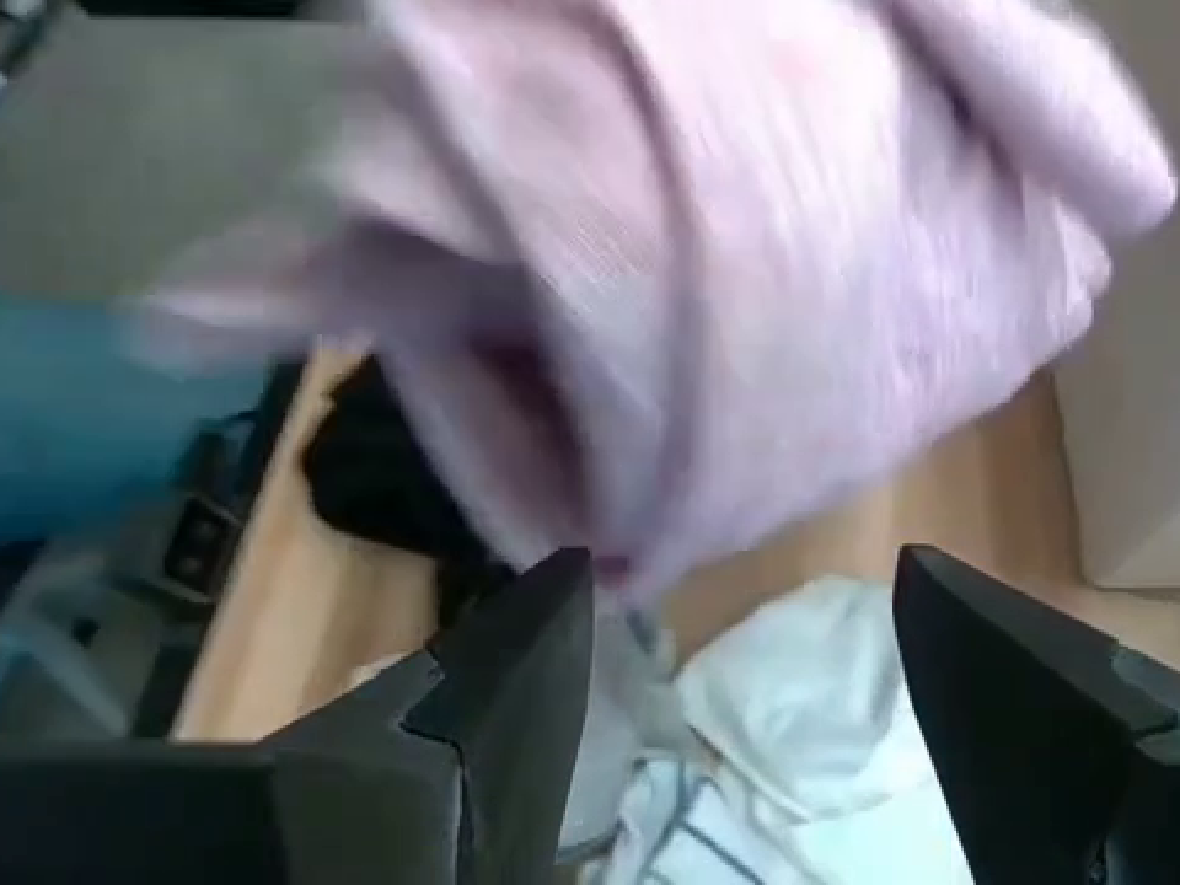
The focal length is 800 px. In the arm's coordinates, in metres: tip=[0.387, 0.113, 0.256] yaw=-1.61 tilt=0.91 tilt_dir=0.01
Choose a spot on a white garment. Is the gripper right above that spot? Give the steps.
White garment: at (792, 723)
Going straight down, the gripper lands at: (733, 801)
Offset right in the image ~ 0.024 m
Offset up in the image ~ 0.027 m
Image right, in the arm's axes = (cos(yaw), sin(yaw)) = (cos(-1.61), sin(-1.61)) = (-0.039, -0.999)
Image up, in the arm's axes = (-sin(yaw), cos(yaw)) = (0.999, -0.039)
Move = offset right * image right + offset up * image up = 0.024 * (-0.039, -0.999) + 0.027 * (0.999, -0.039) = (0.026, -0.025) m
Target = tip + move = (0.387, 0.113) + (0.026, -0.025) = (0.413, 0.088) m
Distance to move = sqrt(0.026**2 + (-0.025)**2) = 0.036 m
Lined up (within 0.02 m)? 0.036 >= 0.02, so no
